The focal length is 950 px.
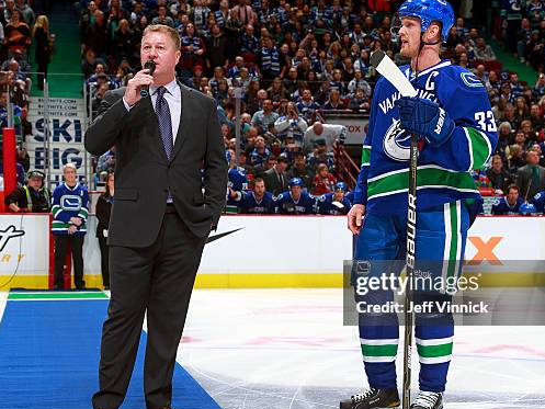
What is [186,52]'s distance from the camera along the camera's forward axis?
16874 millimetres

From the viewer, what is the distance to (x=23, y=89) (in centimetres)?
1276

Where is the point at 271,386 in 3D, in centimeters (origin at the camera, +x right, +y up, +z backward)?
(-1, -103, -540)

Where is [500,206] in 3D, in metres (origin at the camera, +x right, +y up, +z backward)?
(3.18, -0.03, -13.25)

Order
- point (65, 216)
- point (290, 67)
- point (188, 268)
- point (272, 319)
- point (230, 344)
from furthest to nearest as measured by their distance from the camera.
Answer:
point (290, 67) > point (65, 216) > point (272, 319) > point (230, 344) > point (188, 268)

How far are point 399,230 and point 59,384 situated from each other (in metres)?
2.04

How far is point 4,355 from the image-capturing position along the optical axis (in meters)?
6.26

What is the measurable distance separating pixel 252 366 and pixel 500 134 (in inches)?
377

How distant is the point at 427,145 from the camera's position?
4302 millimetres

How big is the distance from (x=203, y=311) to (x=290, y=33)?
385 inches

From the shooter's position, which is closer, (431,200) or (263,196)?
(431,200)

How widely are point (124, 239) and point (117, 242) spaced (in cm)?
4

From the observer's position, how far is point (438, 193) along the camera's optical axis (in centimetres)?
429

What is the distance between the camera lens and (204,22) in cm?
1781

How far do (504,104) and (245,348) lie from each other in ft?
31.2

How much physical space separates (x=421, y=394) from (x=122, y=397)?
134 centimetres

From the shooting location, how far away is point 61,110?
12.7 m

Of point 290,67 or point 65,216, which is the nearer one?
point 65,216

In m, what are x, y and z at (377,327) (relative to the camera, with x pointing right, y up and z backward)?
(0.49, -0.57, -4.39)

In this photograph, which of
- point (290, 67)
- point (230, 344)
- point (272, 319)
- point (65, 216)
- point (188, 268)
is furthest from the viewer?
point (290, 67)

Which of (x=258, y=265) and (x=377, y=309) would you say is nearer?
(x=377, y=309)

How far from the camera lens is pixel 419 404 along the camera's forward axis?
423 centimetres

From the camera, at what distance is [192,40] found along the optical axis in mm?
17109
